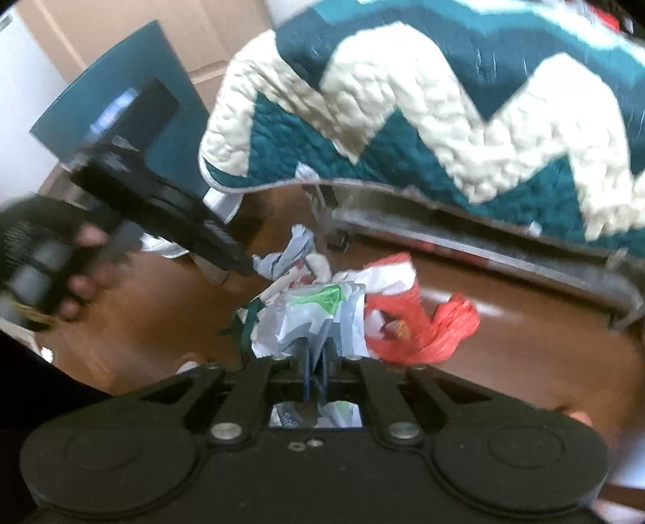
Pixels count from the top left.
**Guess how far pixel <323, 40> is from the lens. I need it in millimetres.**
203 millimetres

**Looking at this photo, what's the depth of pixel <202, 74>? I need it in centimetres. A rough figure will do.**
69 centimetres

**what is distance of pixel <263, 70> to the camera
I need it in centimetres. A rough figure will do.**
24 centimetres

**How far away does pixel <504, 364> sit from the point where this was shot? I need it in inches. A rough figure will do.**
16 inches

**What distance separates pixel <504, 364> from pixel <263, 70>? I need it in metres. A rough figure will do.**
0.52 metres

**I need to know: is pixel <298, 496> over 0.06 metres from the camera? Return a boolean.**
false

